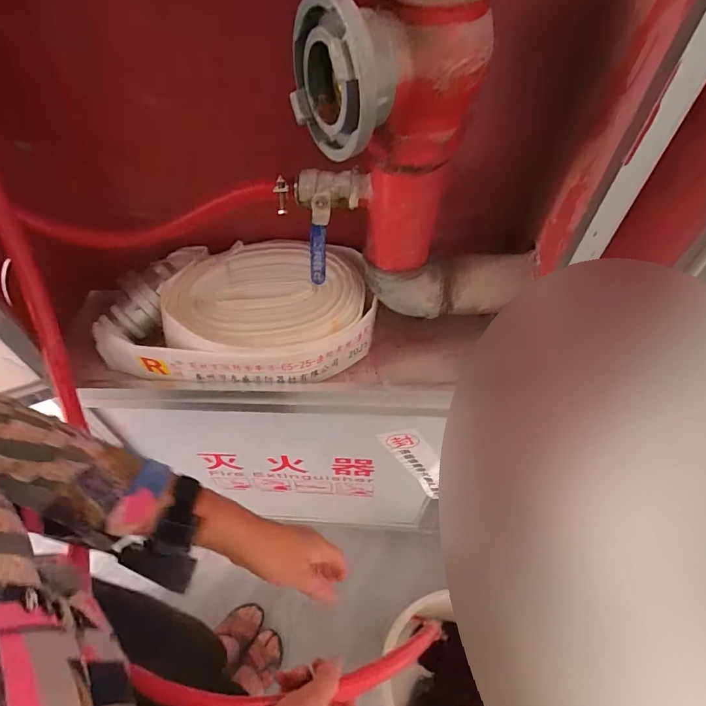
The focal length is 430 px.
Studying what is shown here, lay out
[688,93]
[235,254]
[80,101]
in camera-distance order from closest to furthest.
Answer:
[688,93] < [80,101] < [235,254]

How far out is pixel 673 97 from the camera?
0.328 meters

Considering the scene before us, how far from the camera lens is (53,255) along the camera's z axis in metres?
0.663

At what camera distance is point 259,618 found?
1002 millimetres

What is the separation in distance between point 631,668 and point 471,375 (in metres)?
0.543

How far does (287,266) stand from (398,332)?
0.192 metres

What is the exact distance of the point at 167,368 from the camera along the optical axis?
0.595m

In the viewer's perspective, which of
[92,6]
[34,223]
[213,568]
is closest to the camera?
[92,6]

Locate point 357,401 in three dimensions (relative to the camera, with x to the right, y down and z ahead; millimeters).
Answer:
(4, 74, 617)

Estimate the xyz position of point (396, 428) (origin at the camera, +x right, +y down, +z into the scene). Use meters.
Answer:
(0.067, 0.125, 0.691)

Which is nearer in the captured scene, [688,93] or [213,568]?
[688,93]

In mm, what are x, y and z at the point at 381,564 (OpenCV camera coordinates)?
(72, 563, 1094)

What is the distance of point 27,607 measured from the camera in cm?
20.1

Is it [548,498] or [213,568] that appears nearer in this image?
[548,498]

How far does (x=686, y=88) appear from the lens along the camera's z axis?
1.063ft

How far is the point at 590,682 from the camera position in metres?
0.727

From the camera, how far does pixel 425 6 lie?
325 mm

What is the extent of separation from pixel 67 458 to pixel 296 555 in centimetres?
21.7

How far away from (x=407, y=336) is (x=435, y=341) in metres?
0.045

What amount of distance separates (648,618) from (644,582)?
0.181 feet

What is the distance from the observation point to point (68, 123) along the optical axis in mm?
420

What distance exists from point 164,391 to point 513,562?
2.271 feet

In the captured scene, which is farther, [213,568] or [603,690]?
[213,568]
